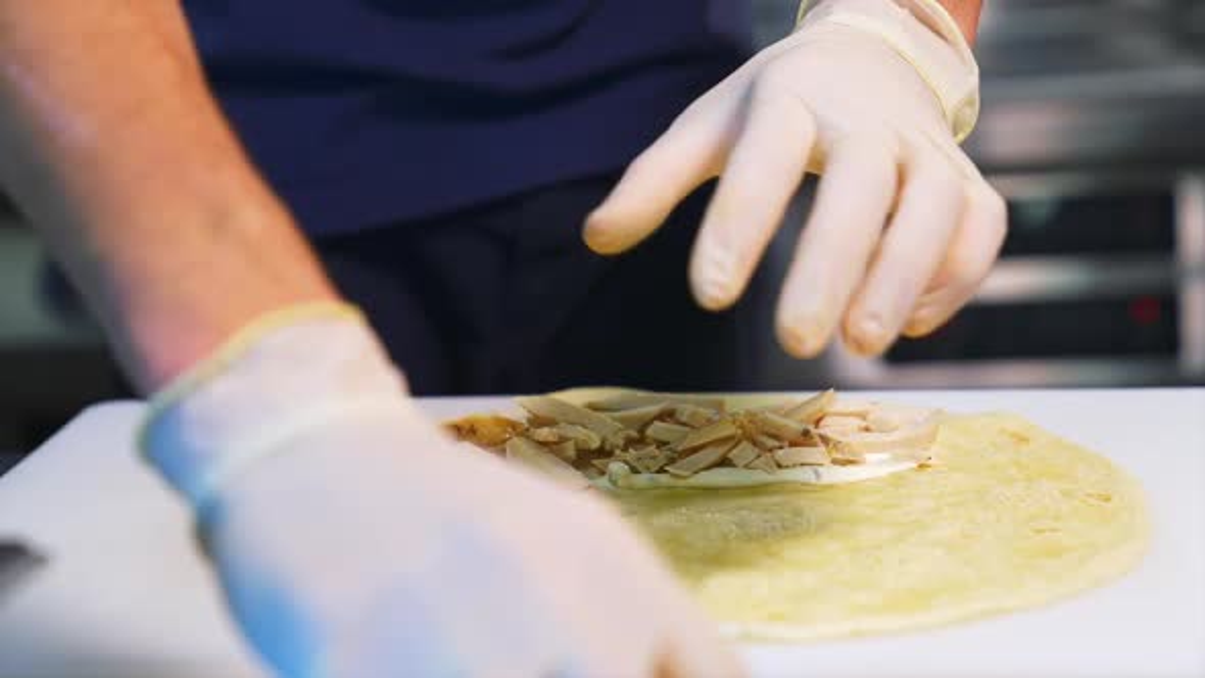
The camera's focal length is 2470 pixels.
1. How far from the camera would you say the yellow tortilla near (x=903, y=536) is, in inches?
Depth: 35.4in.
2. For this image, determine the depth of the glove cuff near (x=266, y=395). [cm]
I'd say 70.5cm.
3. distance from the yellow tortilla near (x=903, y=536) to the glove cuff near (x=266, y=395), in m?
0.289m
